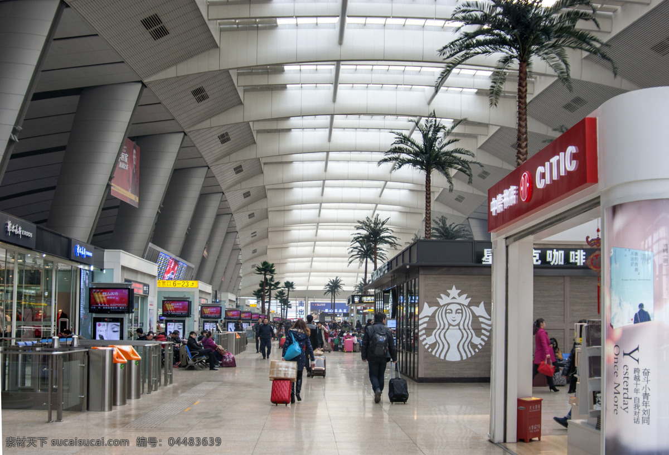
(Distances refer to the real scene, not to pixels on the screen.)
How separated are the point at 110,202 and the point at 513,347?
35.6 metres

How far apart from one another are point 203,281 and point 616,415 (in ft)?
169

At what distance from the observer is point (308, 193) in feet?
181

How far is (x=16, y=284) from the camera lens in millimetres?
17734

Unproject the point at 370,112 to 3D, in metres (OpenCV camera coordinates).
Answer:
(1.89, -6.05, 31.98)

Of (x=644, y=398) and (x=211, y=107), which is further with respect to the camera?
(x=211, y=107)

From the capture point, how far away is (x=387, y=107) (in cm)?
3212

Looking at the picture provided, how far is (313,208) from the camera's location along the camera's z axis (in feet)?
204

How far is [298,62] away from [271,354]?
14.3 meters

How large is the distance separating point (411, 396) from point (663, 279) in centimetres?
899

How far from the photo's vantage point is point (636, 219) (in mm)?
4996

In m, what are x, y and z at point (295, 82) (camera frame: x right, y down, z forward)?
(-1.82, -6.82, 28.59)

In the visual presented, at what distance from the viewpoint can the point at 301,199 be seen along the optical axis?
180ft

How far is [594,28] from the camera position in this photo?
75.4 feet

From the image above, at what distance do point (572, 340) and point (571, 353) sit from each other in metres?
3.41

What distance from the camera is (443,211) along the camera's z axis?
2144 inches

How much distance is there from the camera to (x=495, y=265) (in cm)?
833

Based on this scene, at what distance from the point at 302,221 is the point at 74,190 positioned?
134 feet

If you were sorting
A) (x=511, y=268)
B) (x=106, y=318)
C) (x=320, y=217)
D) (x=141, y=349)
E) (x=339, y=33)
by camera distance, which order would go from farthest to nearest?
1. (x=320, y=217)
2. (x=339, y=33)
3. (x=106, y=318)
4. (x=141, y=349)
5. (x=511, y=268)

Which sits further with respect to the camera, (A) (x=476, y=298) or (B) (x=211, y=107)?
(B) (x=211, y=107)

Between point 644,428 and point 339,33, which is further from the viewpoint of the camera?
point 339,33

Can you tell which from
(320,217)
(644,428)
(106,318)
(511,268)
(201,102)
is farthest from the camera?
(320,217)

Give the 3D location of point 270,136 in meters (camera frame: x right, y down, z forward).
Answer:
(-4.02, -5.69, 38.00)
